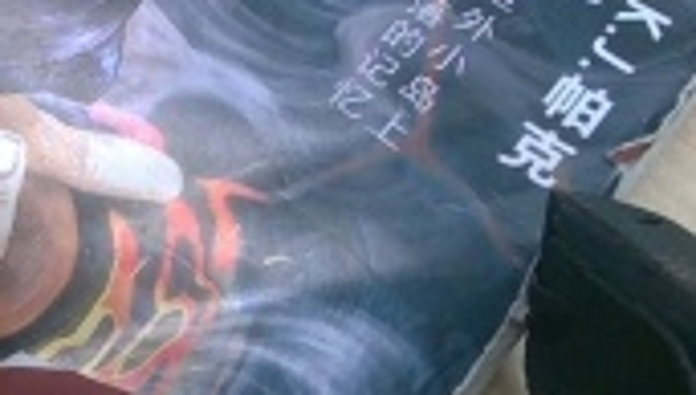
**whats closer to the camera point (580,291) or point (22,79)**
point (580,291)

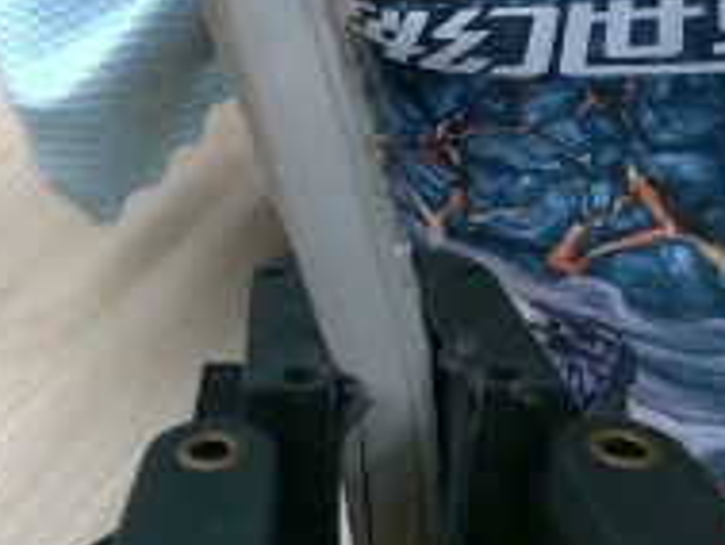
**whats closer to the camera point (347,466) or point (707,136)**
point (347,466)

